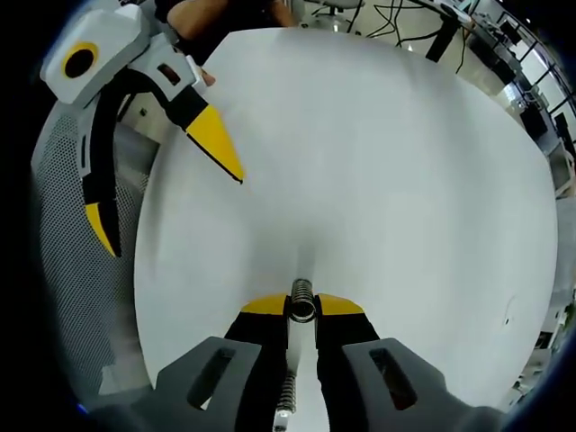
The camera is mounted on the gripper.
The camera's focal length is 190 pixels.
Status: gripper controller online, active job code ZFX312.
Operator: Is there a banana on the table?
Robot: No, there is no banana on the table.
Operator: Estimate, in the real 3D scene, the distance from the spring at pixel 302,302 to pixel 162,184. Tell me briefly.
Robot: Just about 19.3cm.
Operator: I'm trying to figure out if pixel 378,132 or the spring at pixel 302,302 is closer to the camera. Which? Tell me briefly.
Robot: the spring at pixel 302,302
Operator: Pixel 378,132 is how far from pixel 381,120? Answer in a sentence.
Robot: They're about 2.1cm apart.
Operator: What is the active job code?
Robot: ZFX312
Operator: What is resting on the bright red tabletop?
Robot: The tabletop is white, not red.
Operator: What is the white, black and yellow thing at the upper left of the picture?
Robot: Another robot gripper
